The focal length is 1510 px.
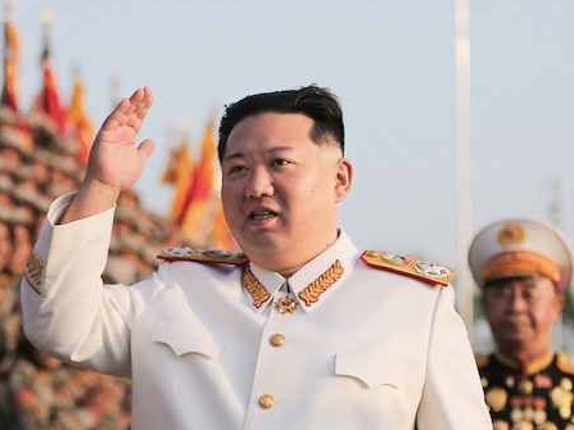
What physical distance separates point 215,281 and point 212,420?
1.25 ft

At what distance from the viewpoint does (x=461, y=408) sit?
127 inches

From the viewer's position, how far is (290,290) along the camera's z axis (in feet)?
11.1

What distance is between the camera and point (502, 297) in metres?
5.71

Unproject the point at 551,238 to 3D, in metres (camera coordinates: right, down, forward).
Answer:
(1.02, 0.09, 5.85)

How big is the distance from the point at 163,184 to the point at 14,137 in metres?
12.1

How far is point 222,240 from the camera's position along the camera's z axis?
28694 mm

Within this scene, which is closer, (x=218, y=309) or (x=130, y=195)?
(x=218, y=309)

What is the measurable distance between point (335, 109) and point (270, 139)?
21cm

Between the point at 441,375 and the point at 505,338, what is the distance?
2.46 m

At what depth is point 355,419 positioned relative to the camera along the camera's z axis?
316cm

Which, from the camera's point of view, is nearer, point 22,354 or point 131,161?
point 131,161

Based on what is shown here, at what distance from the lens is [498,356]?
575 centimetres

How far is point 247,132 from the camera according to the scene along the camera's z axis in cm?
330

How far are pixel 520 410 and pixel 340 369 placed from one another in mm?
2565

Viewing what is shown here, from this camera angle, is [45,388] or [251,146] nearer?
[251,146]

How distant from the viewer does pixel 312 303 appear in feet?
11.0

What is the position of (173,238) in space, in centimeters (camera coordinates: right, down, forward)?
(-184, 37, 2448)

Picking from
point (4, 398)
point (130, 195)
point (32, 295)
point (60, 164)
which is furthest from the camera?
point (130, 195)

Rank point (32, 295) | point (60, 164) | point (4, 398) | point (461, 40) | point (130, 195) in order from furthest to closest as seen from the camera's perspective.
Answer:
point (461, 40)
point (130, 195)
point (60, 164)
point (4, 398)
point (32, 295)

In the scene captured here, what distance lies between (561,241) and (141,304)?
9.30ft

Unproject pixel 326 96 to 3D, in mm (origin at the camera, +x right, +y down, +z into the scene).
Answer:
(88, -263, 3378)

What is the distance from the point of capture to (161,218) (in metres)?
27.3
